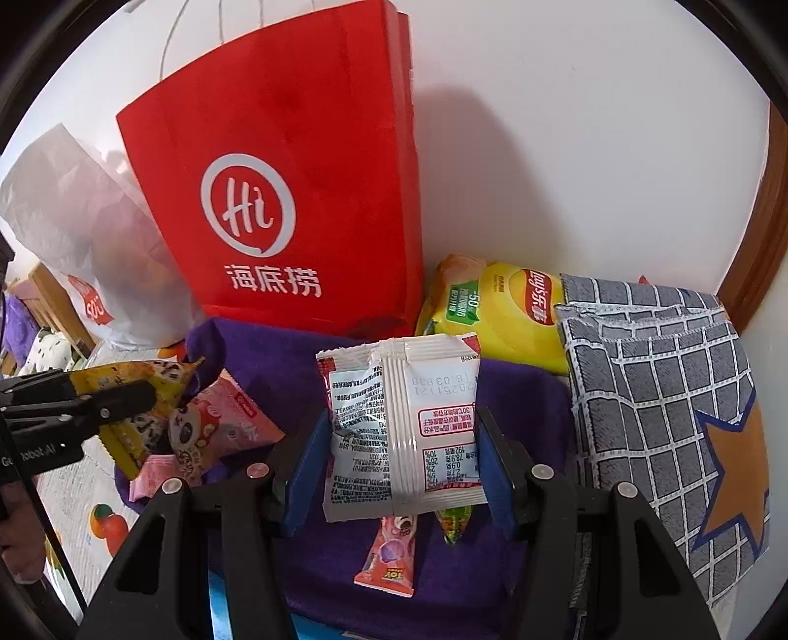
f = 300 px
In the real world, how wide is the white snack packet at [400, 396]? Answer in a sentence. The width of the white snack packet at [400, 396] is 5.2 cm.
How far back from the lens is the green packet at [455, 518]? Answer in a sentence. From where the picture was taken, the green packet at [455, 518] is about 15.4 cm away.
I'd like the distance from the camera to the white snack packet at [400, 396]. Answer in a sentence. In camera coordinates, the white snack packet at [400, 396] has a depth of 10.8 cm.
